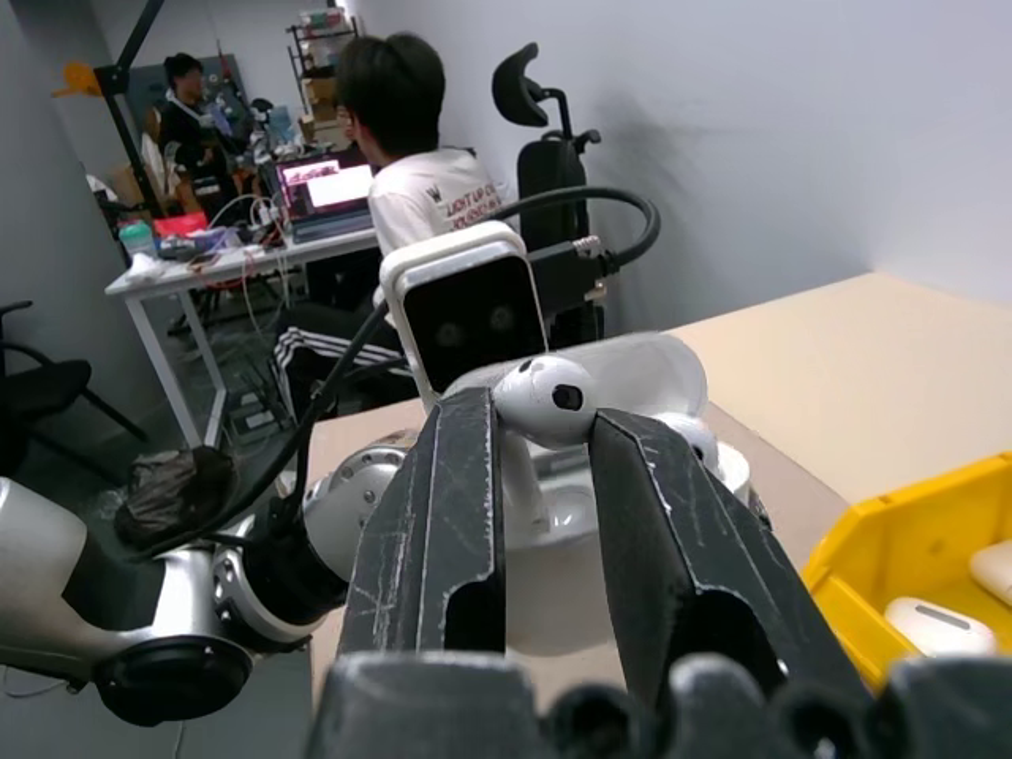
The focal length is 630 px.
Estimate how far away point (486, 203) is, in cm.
133.9
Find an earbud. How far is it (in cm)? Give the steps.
Position in the image: (541, 397)
Endpoints: (499, 382), (593, 417)
Size in the image = sqrt((593 - 499)^2 + (417 - 382)^2) = 100 px
Actual size ≈ 1.6 cm
Depth = focal length * actual size / size in the image = 630 * 1.6 / 100 = 10.1 cm
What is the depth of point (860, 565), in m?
0.314
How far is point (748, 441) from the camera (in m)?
0.531
